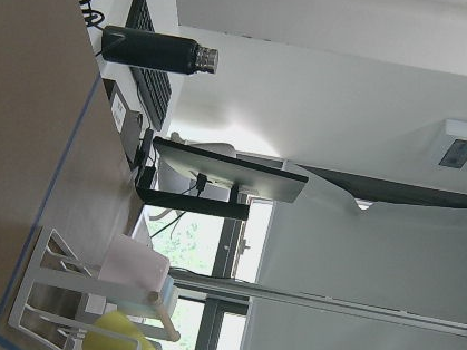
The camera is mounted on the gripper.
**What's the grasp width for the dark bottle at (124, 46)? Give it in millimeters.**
65

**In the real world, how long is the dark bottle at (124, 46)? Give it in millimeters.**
227

